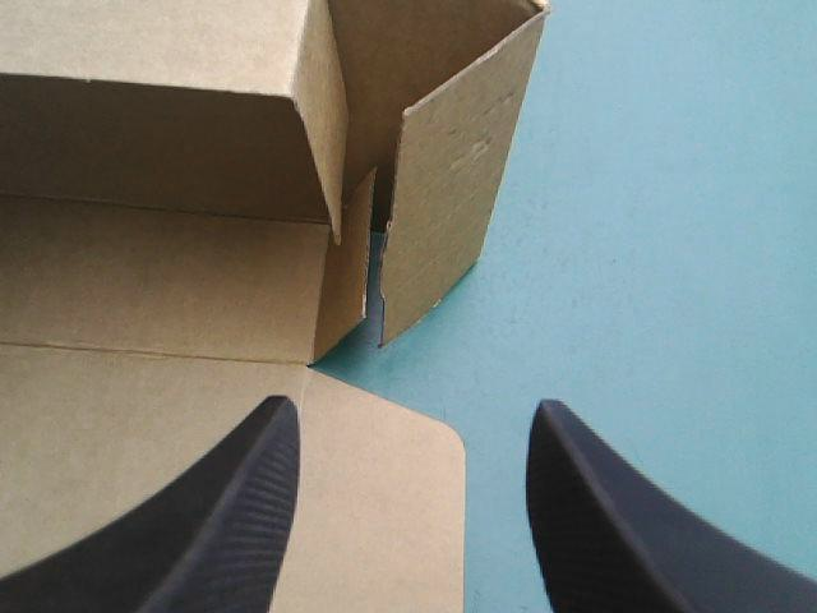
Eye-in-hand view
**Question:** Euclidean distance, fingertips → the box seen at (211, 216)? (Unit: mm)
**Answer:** 333 mm

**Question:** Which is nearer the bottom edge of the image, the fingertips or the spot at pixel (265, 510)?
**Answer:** the spot at pixel (265, 510)

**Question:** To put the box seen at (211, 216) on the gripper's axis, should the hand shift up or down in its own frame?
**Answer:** down

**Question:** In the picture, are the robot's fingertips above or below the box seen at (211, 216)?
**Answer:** below

